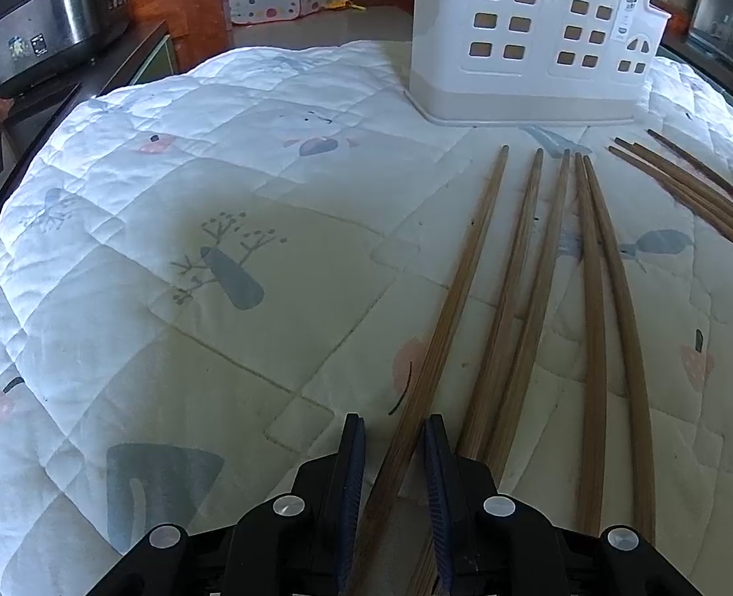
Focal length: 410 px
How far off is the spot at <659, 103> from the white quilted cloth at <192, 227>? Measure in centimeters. 43.6 cm
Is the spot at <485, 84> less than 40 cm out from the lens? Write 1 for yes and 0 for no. 1
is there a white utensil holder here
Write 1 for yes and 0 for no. 1
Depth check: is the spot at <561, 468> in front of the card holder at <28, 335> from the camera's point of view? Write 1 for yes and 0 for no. Card holder not found
